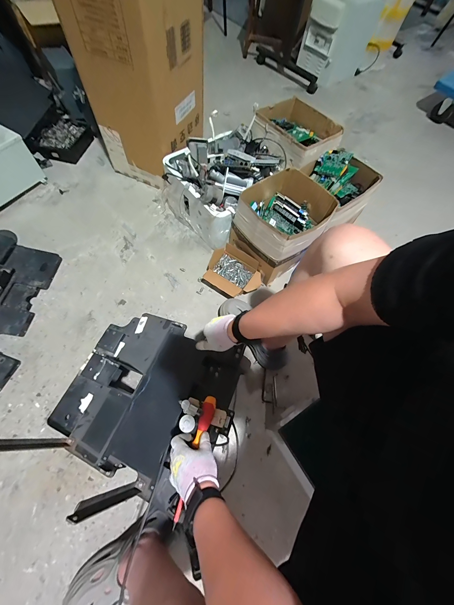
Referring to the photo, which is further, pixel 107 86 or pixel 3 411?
pixel 107 86

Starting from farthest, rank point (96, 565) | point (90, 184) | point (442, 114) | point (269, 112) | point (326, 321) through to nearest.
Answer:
1. point (442, 114)
2. point (90, 184)
3. point (269, 112)
4. point (96, 565)
5. point (326, 321)

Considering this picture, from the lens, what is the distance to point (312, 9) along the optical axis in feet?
4.314

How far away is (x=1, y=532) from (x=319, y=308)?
97.3 centimetres

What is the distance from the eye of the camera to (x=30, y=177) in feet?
3.331

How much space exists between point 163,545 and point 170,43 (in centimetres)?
137.7

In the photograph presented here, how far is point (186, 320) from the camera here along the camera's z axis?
885 millimetres

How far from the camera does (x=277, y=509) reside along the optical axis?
644 millimetres

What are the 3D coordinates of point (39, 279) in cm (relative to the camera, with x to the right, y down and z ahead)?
(-69.5, -8.5, 88.3)

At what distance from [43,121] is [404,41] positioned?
7.908ft

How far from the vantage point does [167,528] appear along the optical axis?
56.9 cm

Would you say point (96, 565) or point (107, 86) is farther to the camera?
point (107, 86)

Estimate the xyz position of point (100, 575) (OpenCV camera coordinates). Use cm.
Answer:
(-28.9, 62.4, 54.4)

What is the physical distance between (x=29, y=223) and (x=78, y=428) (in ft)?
2.905

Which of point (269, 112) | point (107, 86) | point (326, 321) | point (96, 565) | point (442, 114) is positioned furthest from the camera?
point (442, 114)

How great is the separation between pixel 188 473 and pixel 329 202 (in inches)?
34.47

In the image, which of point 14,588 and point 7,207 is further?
point 7,207

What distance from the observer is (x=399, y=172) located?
126.7 cm

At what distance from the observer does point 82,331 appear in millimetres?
848

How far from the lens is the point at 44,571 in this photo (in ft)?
1.947

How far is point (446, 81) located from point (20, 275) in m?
2.417

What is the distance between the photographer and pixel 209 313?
0.908 metres

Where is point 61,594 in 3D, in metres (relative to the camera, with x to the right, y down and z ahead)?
(-0.400, 0.704, 0.574)
